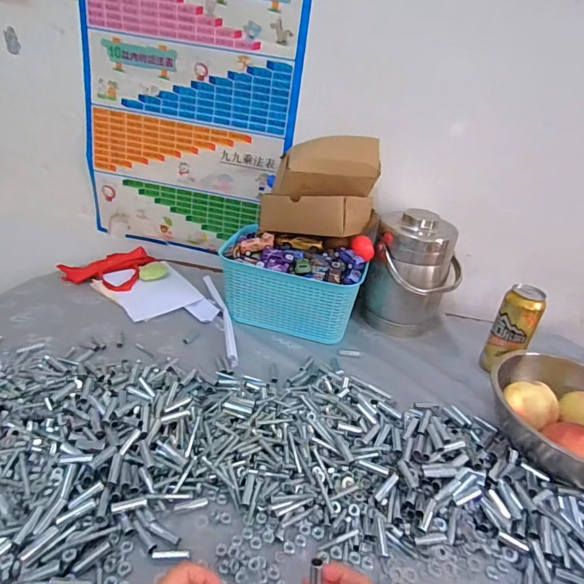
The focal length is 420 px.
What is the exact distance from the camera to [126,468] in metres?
0.51

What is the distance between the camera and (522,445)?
1.966 feet

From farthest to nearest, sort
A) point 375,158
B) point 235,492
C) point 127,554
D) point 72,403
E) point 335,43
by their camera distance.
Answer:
point 335,43, point 375,158, point 72,403, point 235,492, point 127,554

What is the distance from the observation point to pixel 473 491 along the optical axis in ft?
1.74

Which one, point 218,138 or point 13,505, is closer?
point 13,505

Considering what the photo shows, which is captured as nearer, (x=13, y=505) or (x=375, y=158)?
(x=13, y=505)

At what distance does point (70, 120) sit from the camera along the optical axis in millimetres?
1121

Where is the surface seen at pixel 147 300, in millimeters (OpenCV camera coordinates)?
(-300, 17, 877)

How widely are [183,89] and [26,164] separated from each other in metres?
0.62

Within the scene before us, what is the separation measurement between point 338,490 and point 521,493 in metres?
0.23

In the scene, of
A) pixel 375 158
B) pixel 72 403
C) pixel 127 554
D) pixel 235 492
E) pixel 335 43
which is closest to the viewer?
pixel 127 554

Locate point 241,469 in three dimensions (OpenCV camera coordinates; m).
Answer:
(-0.065, 0.225, 0.542)

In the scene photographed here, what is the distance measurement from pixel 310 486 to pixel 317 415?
0.11 meters

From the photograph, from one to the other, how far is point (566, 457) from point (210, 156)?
82.7 cm

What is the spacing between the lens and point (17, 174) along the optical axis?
3.937 ft

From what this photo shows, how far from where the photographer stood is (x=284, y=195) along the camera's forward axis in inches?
30.39

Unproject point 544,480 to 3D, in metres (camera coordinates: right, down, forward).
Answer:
(0.326, 0.243, 0.560)

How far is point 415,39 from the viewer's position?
0.89 meters

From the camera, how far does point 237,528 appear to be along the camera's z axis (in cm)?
49.3

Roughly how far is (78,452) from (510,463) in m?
0.56

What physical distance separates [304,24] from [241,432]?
0.72 m

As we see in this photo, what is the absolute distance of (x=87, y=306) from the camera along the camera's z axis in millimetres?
843

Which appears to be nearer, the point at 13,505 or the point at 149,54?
the point at 13,505
